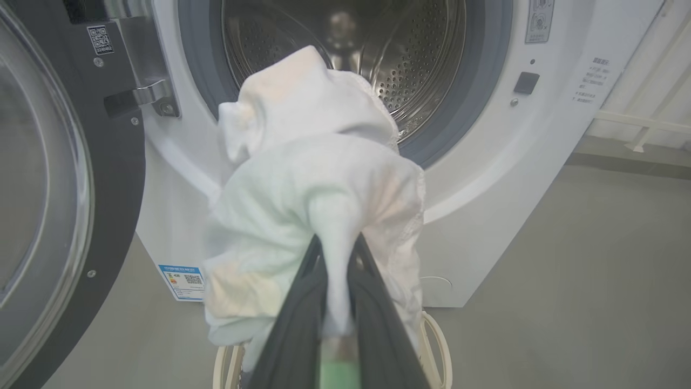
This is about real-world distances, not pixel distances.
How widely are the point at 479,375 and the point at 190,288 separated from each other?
1.724ft

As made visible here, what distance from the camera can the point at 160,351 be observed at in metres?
0.436

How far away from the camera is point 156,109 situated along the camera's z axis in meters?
0.280

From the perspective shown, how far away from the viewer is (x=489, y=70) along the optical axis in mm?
272

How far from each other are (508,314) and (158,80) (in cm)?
70.6

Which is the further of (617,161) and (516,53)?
(617,161)

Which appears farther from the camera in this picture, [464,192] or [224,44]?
[464,192]

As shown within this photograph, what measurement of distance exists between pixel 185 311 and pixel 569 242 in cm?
97.2

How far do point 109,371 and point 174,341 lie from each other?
3.79 inches

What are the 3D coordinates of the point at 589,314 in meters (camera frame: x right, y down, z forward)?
(0.541, 0.277, 0.563)

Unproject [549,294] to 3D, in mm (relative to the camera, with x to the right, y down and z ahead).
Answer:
(472, 242, 597)

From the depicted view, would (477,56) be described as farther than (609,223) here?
No

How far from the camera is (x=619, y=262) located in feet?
2.277

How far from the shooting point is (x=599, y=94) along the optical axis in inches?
10.95

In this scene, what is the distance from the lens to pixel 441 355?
35.2 centimetres

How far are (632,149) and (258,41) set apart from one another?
1.741m

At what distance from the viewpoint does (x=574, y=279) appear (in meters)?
0.638

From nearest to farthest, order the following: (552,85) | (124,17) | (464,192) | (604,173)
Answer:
(124,17) → (552,85) → (464,192) → (604,173)

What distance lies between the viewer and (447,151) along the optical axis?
334mm

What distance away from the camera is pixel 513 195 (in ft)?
1.186

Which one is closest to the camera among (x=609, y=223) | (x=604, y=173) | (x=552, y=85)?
(x=552, y=85)

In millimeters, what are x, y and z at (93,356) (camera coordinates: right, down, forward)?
(-414, 277, 416)

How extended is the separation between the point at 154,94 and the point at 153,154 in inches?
3.13
